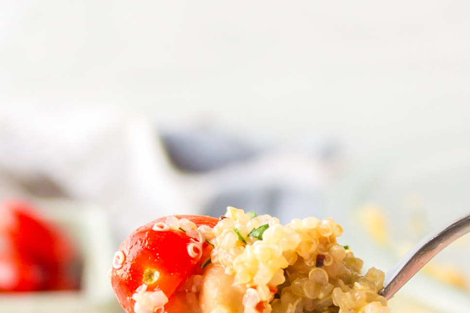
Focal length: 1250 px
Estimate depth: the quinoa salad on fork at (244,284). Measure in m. 0.236 metres.
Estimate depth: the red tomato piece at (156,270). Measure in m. 0.237 metres.
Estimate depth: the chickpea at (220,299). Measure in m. 0.237 metres.
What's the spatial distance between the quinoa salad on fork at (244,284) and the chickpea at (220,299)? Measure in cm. 0.6 centimetres.
